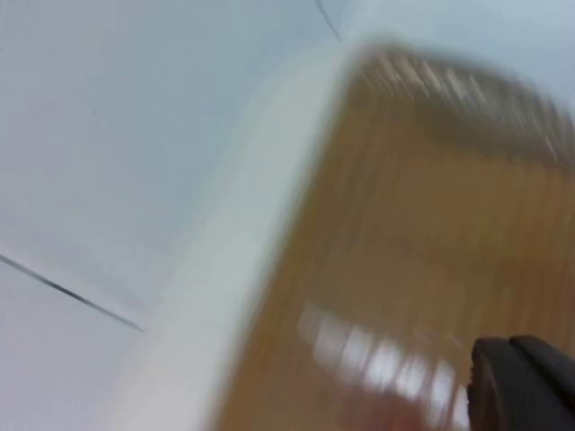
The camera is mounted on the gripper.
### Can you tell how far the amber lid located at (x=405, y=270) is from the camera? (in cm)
Approx. 46.5 centimetres.

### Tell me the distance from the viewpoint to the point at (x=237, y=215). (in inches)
Approx. 22.8 inches.

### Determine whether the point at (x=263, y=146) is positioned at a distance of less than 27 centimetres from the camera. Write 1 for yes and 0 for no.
0

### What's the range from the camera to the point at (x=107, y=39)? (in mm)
Approx. 427 millimetres.

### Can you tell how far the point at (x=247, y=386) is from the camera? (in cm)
Approx. 48.6 centimetres.

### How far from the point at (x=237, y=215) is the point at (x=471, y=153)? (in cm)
Approx. 24.0 centimetres.

